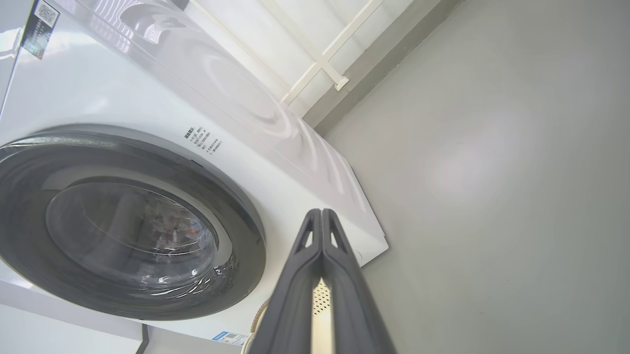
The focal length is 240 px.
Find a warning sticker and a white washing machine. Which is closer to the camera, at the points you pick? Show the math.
Warning sticker: at (230, 338), depth: about 74.7 cm
White washing machine: at (167, 172), depth: about 35.2 cm
Compare the depths: 35.2 < 74.7
Answer: white washing machine
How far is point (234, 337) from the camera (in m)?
0.748
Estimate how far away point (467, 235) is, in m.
0.487
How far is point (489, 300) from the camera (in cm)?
40.5
